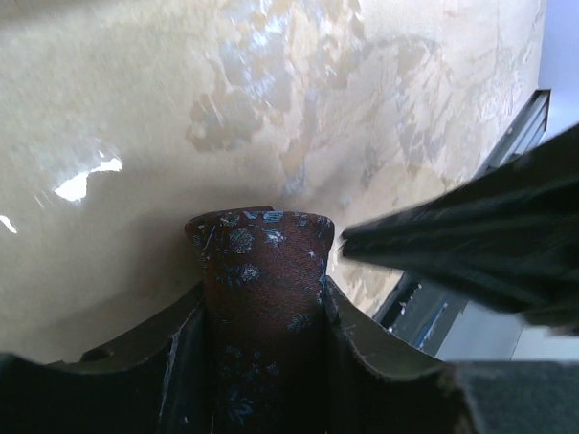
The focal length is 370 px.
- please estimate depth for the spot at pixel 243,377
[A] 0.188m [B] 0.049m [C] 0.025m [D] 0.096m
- D
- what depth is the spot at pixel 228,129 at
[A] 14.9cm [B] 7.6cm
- A
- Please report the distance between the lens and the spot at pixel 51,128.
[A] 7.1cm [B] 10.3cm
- B
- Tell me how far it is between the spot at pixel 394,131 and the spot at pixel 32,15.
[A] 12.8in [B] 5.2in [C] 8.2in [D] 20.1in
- C
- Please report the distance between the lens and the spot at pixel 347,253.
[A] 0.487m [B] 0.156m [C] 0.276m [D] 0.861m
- B
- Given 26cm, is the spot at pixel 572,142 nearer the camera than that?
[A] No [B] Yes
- B
